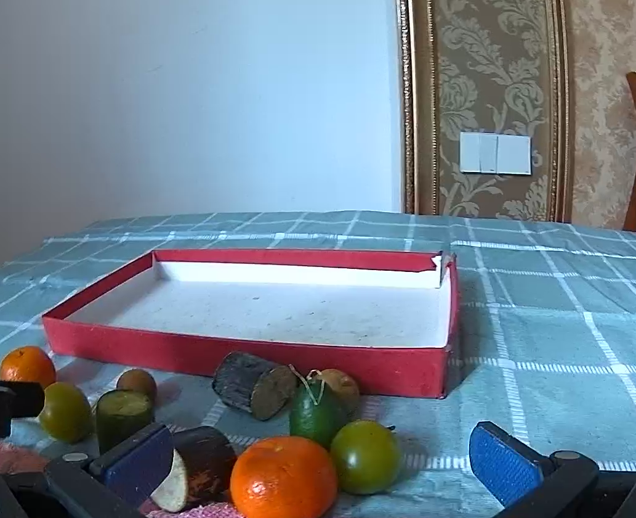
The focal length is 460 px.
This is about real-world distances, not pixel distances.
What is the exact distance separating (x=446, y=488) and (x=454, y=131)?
0.87 m

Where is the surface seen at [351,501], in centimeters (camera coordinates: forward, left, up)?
(18.6, -1.5, -10.7)

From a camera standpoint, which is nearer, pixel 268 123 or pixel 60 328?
pixel 60 328

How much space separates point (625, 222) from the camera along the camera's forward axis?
1041mm

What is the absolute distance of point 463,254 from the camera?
0.54 m

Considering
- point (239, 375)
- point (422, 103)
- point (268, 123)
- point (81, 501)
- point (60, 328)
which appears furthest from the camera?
point (268, 123)

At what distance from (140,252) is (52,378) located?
0.37m

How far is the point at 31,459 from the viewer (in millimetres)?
196

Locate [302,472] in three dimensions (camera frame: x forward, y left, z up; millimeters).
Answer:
(168, 6, -83)

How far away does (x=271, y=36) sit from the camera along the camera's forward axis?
0.96m

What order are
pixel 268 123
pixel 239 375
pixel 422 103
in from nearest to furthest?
1. pixel 239 375
2. pixel 422 103
3. pixel 268 123

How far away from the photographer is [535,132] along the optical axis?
94.4 cm

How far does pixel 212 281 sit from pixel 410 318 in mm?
214

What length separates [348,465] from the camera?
186mm

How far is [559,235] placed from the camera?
62.1cm

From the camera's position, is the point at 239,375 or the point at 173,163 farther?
the point at 173,163

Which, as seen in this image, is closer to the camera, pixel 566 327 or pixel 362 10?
pixel 566 327

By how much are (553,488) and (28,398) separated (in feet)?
0.67

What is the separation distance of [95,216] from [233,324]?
845mm

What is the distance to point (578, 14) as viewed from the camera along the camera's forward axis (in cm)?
91.1

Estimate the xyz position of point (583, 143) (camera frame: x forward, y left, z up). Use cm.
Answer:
(100.1, -66.0, 30.8)

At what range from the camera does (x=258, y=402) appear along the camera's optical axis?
9.62 inches

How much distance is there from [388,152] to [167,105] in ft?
1.70
